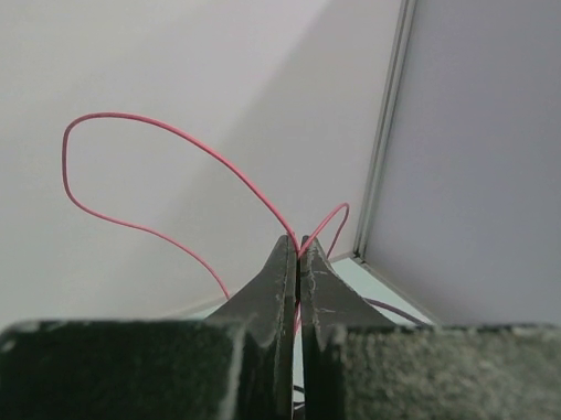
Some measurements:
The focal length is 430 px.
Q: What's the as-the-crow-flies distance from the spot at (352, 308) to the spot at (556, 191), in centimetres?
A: 84.7 centimetres
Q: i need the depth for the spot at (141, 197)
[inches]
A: 31.1 inches
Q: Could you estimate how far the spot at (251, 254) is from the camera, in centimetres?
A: 100.9 centimetres
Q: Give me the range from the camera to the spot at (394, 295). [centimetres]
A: 106.3 centimetres
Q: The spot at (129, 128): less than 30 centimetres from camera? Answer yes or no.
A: No
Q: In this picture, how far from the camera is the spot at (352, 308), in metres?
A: 0.085 metres
